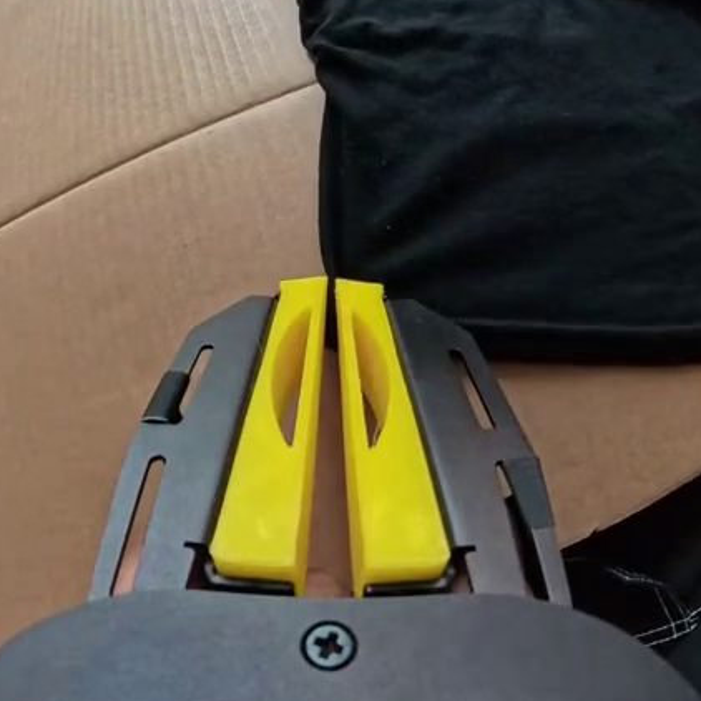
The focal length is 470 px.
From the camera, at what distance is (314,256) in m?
0.231

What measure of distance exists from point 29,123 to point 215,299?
0.241 m

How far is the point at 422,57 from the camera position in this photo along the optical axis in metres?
0.240

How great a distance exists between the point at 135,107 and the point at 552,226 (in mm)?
275

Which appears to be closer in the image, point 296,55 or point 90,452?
point 90,452

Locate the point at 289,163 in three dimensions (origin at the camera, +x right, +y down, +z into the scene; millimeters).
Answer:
(-33, -103, 244)

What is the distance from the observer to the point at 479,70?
0.770ft

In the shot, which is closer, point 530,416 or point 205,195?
point 530,416

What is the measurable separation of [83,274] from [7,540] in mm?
168

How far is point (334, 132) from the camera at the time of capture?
0.239 metres

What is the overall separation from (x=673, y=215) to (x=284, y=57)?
0.828ft

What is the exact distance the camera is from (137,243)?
0.246 m

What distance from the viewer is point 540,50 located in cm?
23.3

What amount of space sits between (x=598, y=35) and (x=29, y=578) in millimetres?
478

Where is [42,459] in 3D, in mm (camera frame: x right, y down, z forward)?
(-171, 67, 228)

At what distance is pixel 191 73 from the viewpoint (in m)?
0.269

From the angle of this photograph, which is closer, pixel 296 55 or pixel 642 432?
pixel 642 432

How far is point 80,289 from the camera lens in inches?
9.64

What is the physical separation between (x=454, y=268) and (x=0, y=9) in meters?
0.581

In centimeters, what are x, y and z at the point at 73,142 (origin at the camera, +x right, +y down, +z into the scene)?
(-19.5, -14.2, 27.1)

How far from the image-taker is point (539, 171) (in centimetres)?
22.2
